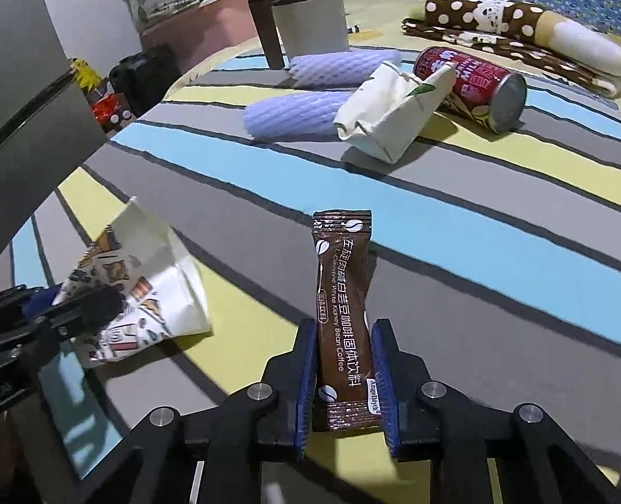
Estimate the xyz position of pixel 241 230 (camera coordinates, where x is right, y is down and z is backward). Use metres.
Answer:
(-0.042, -0.013, -0.193)

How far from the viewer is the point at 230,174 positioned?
23.5cm

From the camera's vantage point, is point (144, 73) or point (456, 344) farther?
point (144, 73)

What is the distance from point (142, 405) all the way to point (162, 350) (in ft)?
0.106

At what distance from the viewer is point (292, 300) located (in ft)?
0.506

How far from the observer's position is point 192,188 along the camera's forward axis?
0.779ft

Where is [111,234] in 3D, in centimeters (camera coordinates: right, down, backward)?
(-9.9, -0.8, -13.7)

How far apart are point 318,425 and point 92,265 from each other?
129 millimetres

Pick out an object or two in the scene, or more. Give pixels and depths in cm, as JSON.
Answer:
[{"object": "crumpled cream carton", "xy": [390, 113], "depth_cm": 17.1}, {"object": "red can", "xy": [474, 82], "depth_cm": 18.2}, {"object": "brown-and-white mug", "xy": [307, 14], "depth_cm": 27.2}, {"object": "brown coffee sachet", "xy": [343, 301], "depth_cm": 12.7}]

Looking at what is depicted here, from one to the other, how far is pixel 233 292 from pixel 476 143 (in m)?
0.190

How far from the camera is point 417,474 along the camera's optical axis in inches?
3.65

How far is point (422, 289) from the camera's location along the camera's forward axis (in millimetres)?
141

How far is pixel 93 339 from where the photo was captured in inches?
5.37

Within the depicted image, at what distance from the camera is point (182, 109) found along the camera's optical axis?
366mm

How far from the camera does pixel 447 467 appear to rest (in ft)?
0.164

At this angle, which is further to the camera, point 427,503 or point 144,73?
point 144,73

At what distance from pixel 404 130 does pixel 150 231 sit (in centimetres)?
15.8

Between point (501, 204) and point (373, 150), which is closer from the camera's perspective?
point (501, 204)
